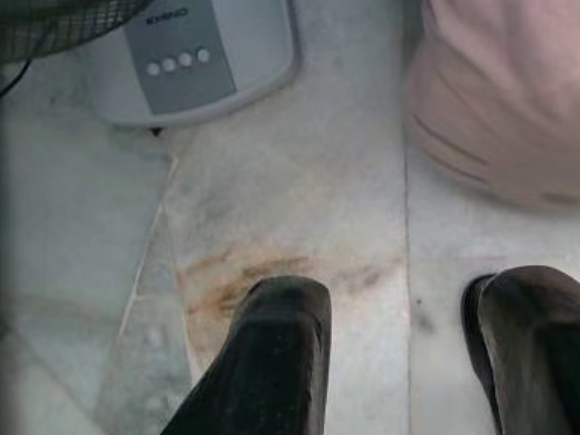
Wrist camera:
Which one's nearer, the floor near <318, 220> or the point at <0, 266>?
The floor near <318, 220>
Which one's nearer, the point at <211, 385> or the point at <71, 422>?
The point at <211, 385>
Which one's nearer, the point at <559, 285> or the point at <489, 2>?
The point at <559, 285>
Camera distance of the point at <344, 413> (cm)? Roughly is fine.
64 cm
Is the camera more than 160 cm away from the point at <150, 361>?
Nope
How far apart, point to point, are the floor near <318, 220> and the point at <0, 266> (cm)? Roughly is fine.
39 cm
